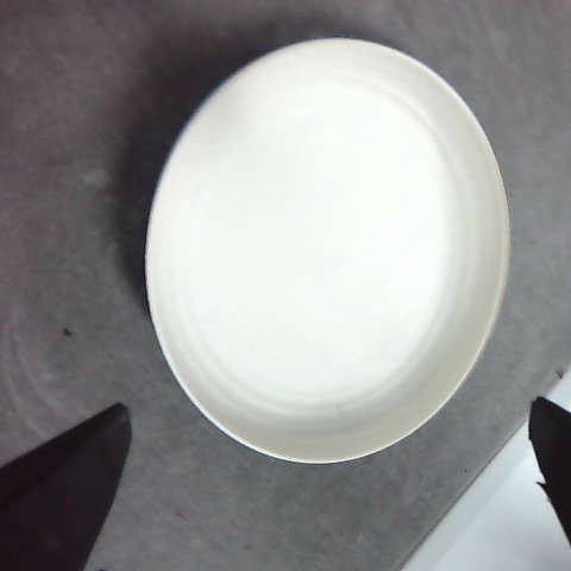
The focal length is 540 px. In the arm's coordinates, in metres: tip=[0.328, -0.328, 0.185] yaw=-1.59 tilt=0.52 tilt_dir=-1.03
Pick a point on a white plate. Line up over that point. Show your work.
White plate: pixel (327, 245)
Going straight down, the gripper lands at: (195, 321)
Error right in the picture ≈ 0.071 m
Error up in the picture ≈ 0.036 m
Picture right, in the arm's axes = (cos(yaw), sin(yaw)) = (cos(-1.59), sin(-1.59)) = (-0.019, -1.000)
Picture up, in the arm's axes = (-sin(yaw), cos(yaw)) = (1.000, -0.019)
Move = error right · picture right + error up · picture up = 0.071 · (-0.019, -1.000) + 0.036 · (1.000, -0.019) = (0.035, -0.072) m
Target = tip + move = (0.328, -0.328) + (0.035, -0.072) = (0.363, -0.400) m
Distance to move = √(0.035² + (-0.072)²) = 0.080 m
Lined up to begin with (within 0.02 m)? 0.080 ≥ 0.02, so no
